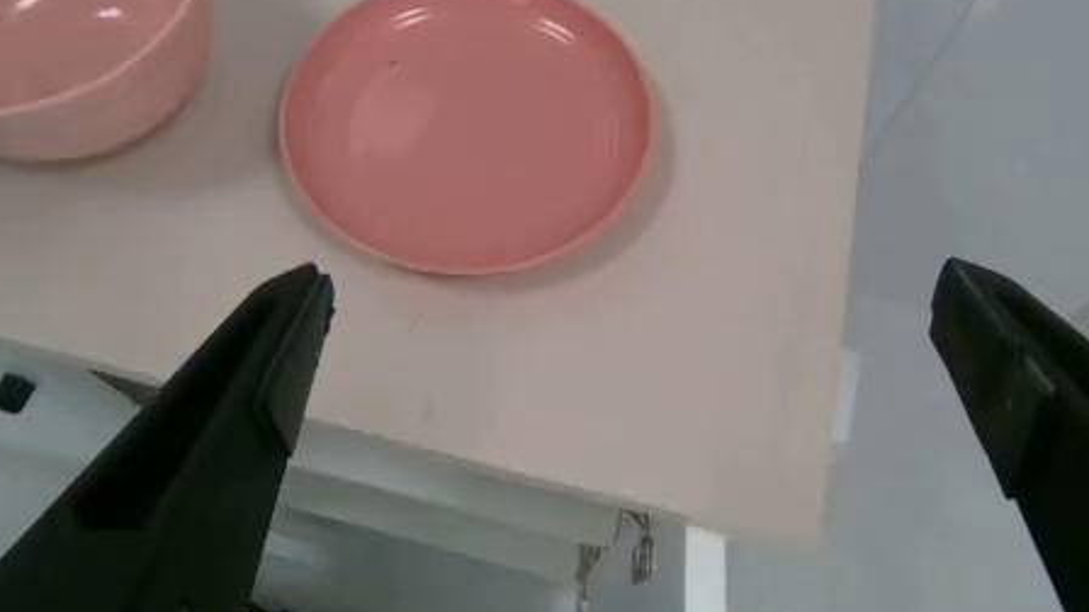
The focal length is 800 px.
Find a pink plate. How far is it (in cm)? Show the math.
Position in the image: (467, 108)
Edges: (280, 125), (652, 125)
Apparent size = 652 - 280 = 372 px
Physical size ≈ 16.8 cm
Distance from the camera = focal length * physical size / apparent size = 800 * 16.8 / 372 = 36.1 cm
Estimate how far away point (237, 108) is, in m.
0.370
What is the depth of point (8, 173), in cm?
35.5
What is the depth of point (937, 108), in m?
0.866
